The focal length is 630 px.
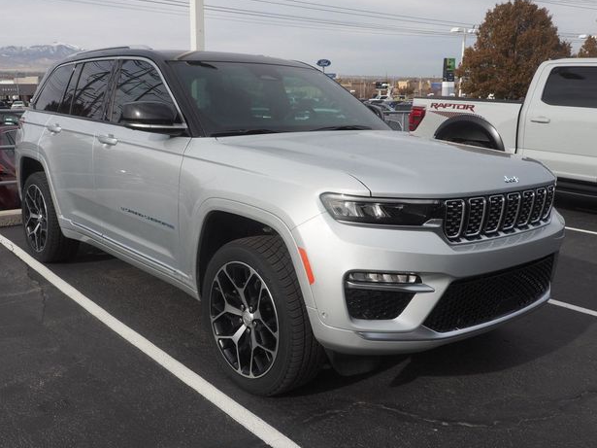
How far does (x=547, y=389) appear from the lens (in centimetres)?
345

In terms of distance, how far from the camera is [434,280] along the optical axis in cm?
282

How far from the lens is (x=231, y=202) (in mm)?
3245

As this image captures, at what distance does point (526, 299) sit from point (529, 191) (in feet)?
1.89

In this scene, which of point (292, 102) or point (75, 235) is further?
point (75, 235)

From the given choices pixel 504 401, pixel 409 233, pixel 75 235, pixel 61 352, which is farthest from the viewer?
pixel 75 235

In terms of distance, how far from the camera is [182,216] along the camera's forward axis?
3628mm

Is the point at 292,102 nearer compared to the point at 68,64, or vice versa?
the point at 292,102

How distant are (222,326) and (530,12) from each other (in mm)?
34718

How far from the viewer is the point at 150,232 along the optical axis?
402 cm

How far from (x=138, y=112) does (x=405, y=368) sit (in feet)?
7.00

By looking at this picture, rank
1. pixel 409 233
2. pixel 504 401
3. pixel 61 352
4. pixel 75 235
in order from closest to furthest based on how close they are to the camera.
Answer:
1. pixel 409 233
2. pixel 504 401
3. pixel 61 352
4. pixel 75 235

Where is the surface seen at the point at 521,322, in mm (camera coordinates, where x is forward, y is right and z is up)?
(4434, 1564, -687)

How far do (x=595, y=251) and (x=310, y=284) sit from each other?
15.3ft

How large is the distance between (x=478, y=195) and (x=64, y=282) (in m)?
3.66

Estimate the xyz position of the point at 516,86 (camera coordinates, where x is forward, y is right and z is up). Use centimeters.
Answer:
(3335, 1152, 727)

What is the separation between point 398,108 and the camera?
32.5 metres

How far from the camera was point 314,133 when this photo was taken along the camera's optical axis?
391 centimetres

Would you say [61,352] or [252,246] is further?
[61,352]

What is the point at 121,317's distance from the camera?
449 centimetres

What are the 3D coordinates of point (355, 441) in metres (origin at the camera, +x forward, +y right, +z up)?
(2.93, 0.26, -1.01)

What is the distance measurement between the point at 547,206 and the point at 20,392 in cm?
308

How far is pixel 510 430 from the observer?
3.03m
